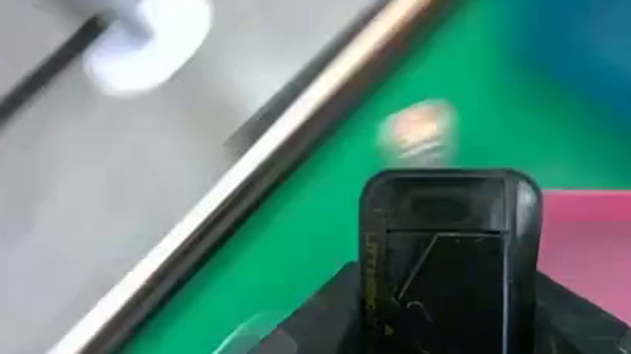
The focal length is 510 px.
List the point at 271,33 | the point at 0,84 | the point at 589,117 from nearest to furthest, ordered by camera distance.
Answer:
the point at 589,117 → the point at 271,33 → the point at 0,84

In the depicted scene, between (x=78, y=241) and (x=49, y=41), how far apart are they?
64.1 centimetres

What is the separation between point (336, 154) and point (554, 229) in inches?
7.30

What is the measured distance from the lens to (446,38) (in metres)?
0.442

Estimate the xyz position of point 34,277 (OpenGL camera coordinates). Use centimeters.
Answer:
(-72.2, -26.3, -143.3)

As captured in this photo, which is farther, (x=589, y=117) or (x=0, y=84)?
(x=0, y=84)

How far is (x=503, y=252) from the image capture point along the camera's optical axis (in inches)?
3.09

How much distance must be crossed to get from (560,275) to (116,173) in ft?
4.342

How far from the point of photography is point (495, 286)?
0.258ft

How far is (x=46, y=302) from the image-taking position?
140.2cm

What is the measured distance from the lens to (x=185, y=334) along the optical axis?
0.417 meters

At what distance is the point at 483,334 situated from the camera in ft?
0.258

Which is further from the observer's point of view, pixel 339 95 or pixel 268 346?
pixel 339 95

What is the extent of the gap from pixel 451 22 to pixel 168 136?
1149 mm

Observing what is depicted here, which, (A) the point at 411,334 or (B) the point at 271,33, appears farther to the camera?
(B) the point at 271,33

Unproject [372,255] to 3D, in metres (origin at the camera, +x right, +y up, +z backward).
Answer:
(0.010, -0.013, -0.085)

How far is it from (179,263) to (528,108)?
0.311 meters

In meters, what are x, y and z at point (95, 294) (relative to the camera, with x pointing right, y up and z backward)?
(-0.550, -0.301, -1.379)

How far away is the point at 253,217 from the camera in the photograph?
43.3cm

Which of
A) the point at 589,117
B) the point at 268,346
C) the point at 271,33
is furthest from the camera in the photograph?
the point at 271,33

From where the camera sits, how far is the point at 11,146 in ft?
5.179

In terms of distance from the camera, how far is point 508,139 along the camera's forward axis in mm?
404

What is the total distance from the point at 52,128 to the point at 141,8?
431mm
